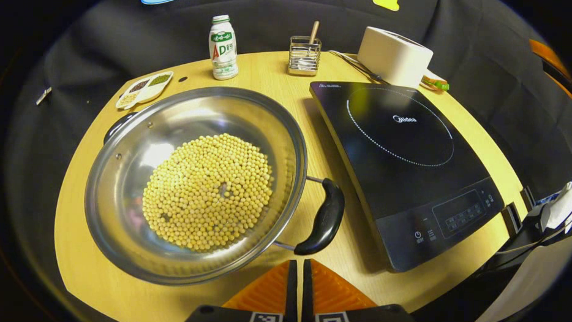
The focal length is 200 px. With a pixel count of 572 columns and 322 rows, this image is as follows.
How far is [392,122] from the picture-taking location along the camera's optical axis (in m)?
0.265

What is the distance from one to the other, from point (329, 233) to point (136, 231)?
0.727 ft

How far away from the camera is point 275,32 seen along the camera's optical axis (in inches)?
22.79

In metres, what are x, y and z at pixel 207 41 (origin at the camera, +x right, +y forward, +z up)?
(-0.295, 0.550, 0.500)

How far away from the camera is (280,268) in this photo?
0.376 ft

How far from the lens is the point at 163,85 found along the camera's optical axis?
0.412 m

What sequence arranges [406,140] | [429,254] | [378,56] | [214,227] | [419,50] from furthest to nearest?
[378,56], [419,50], [406,140], [214,227], [429,254]

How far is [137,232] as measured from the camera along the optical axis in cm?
17.2

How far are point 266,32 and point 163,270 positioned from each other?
2.596 feet

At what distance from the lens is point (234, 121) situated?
28.1cm

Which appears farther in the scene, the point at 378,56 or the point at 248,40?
the point at 248,40

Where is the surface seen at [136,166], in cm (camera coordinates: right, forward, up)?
(-21.8, 22.6, -0.5)

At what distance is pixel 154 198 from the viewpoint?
0.216 metres

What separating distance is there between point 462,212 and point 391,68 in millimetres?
419

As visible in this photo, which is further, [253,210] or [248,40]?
[248,40]

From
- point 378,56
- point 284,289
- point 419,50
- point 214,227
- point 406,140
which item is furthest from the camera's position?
point 378,56

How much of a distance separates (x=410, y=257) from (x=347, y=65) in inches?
23.24

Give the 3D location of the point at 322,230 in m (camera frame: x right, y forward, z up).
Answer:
(0.027, 0.137, -0.059)

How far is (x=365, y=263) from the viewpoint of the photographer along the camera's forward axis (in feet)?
0.603

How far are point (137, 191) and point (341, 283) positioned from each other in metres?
0.272

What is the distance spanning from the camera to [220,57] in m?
0.387

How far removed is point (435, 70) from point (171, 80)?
3.459 feet

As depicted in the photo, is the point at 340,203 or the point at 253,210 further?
the point at 253,210
